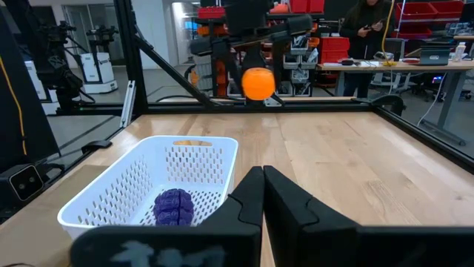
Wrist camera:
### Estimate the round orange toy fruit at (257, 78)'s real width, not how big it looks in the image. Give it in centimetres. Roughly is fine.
The round orange toy fruit at (257, 78): about 5 centimetres.

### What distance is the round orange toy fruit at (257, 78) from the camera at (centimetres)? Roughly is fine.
36 centimetres.

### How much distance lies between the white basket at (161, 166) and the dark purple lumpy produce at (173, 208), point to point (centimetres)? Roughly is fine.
Close to 12 centimetres.

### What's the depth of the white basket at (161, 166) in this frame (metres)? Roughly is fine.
I'd say 0.38 metres.

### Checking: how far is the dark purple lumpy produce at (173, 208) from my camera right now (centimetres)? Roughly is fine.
The depth is 28 centimetres.

